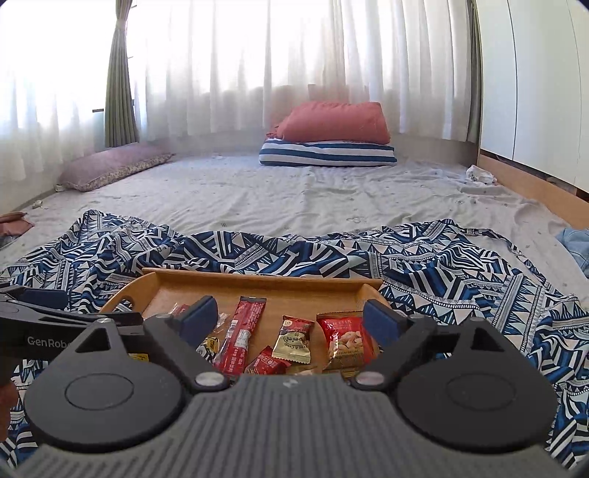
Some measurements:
<question>Given the spot at pixel (185, 356) and the spot at pixel (265, 212), return the one farther from the camera.</question>
<answer>The spot at pixel (265, 212)</answer>
<question>Given the spot at pixel (123, 28) and the spot at pixel (367, 245), return the one farther from the camera.</question>
<answer>The spot at pixel (123, 28)</answer>
<question>Given the spot at pixel (242, 77) and the spot at pixel (385, 135), return the one farther from the camera.</question>
<answer>The spot at pixel (242, 77)</answer>
<question>Is the spot at pixel (173, 26) less than 200 centimetres out from the lens?</question>
<answer>Yes</answer>
